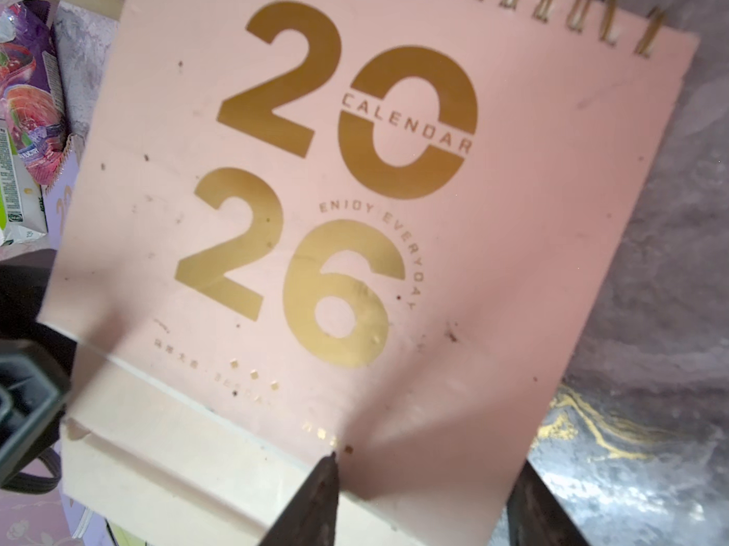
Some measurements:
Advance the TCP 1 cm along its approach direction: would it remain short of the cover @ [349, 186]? Yes.
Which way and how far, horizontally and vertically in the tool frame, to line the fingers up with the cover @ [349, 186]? Move 1.8 cm left and 6.7 cm up.
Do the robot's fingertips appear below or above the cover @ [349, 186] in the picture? The robot's fingertips appear below the cover @ [349, 186] in the picture.
